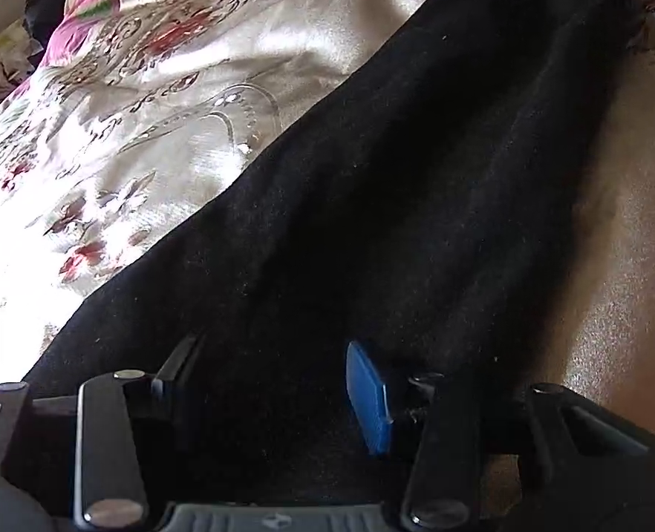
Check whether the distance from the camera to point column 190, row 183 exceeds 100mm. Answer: yep
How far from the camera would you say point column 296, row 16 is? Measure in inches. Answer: 16.7in, roughly.
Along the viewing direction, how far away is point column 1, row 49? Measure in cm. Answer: About 163.9cm from the camera.
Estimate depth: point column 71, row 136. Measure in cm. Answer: About 53.6cm.
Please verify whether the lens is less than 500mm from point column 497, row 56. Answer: yep
